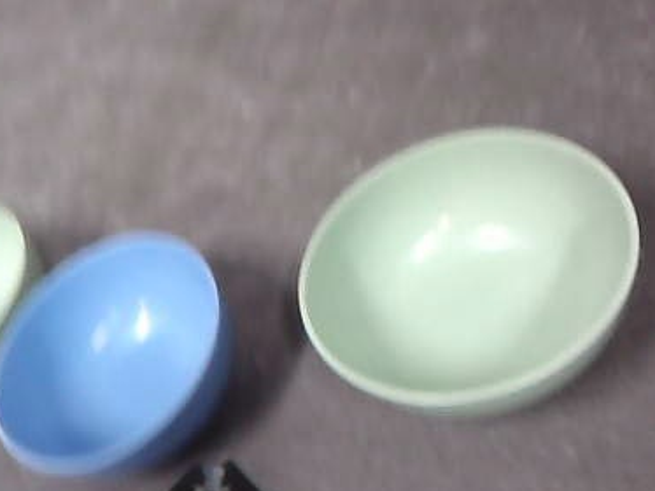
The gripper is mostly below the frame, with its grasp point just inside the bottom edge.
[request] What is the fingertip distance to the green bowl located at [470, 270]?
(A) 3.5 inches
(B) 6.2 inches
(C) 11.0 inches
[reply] C
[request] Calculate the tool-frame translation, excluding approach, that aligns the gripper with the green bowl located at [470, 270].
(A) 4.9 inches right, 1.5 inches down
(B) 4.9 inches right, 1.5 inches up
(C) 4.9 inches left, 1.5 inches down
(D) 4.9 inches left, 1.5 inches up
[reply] A
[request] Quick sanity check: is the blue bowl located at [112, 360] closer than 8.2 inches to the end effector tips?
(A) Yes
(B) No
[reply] B
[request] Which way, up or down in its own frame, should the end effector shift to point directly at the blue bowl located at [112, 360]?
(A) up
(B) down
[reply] B
